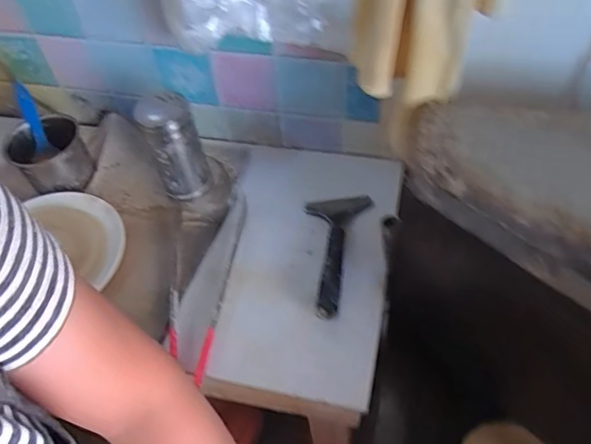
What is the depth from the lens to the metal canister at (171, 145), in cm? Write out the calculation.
Edge pixels: (152, 92), (200, 195)
Actual span parallel to the image plane ≈ 16.5 cm
Apparent span = √((200 - 152)² + (195 - 92)²) = 114 px
Focal length ≈ 490 px
Depth = focal length × actual span / apparent span = 490 × 16.5 / 114 = 70.9 cm
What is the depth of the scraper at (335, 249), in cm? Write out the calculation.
Edge pixels: (319, 200), (333, 317)
Actual span parallel to the image plane ≈ 15.9 cm
Apparent span = √((333 - 319)² + (317 - 200)²) = 118 px
Depth = focal length × actual span / apparent span = 490 × 15.9 / 118 = 66.0 cm
